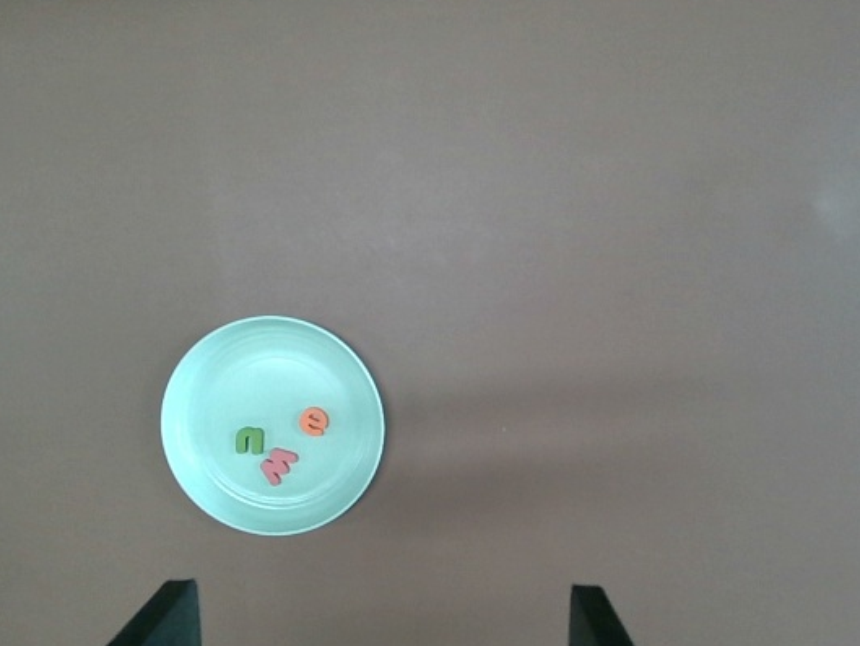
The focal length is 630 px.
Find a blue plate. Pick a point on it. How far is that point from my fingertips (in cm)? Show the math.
Where the fingertips would meet: pixel (390, 597), depth ≈ 16.4 cm
Blue plate: pixel (270, 414), depth ≈ 58.0 cm
Ahead = object depth - fingertip depth = 58.0 - 16.4 = 41.6 cm
Right of the fingertips ≈ -13.8 cm
Down from the fingertips ≈ -1.8 cm
Distance = √(ahead² + right² + down²) = √(41.6² + (-13.8)² + (-1.8)²) = 43.9 cm
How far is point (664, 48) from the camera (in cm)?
54.8
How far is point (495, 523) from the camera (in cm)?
59.4
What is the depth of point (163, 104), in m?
0.552
